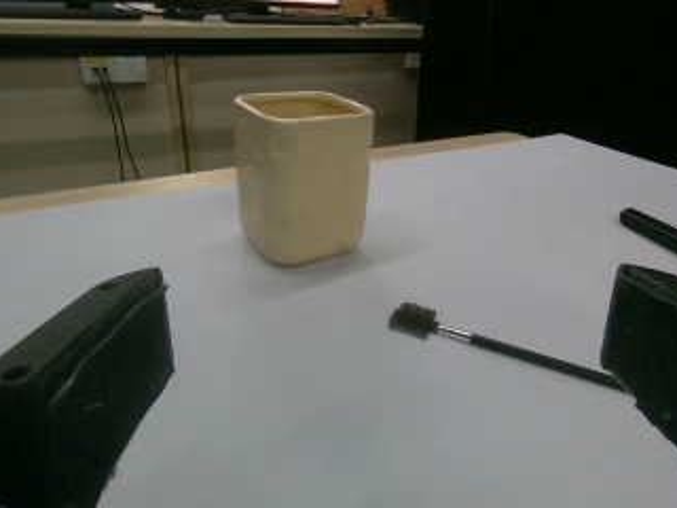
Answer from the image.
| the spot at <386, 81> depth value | 183.3 cm |
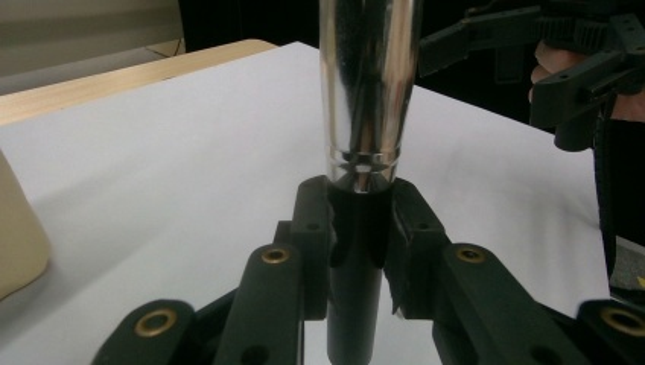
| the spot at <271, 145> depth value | 33.6 cm |
